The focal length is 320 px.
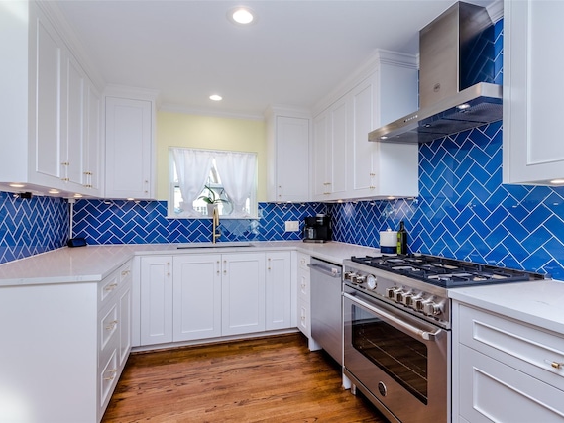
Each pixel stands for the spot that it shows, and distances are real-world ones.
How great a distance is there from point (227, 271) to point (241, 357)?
2.52ft

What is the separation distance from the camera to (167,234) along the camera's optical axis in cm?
354

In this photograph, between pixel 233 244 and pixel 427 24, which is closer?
pixel 427 24

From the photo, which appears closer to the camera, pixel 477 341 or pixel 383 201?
pixel 477 341

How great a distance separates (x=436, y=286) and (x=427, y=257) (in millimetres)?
877

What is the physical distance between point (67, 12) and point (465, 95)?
226cm

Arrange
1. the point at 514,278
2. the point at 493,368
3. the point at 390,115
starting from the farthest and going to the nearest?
the point at 390,115, the point at 514,278, the point at 493,368

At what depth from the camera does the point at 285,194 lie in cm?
360

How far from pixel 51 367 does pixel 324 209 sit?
2982 mm

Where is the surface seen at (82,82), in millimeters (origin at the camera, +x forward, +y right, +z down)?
(2479, -1490, -966)

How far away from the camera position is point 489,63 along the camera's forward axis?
1.80 m

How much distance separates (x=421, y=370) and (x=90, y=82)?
309 cm

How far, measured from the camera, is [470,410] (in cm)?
129

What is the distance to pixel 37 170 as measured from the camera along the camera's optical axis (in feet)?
5.74

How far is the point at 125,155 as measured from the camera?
3.15 meters

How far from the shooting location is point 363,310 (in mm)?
2013

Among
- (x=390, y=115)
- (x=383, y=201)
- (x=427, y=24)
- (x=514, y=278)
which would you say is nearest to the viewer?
(x=514, y=278)

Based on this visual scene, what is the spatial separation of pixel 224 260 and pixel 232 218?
740mm

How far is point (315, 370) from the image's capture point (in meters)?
2.55

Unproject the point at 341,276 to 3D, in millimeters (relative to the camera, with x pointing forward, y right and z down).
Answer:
(2328, 437, 478)

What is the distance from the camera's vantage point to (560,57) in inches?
46.8

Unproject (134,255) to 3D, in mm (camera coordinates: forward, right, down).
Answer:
(2867, -1285, 381)

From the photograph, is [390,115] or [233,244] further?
[233,244]
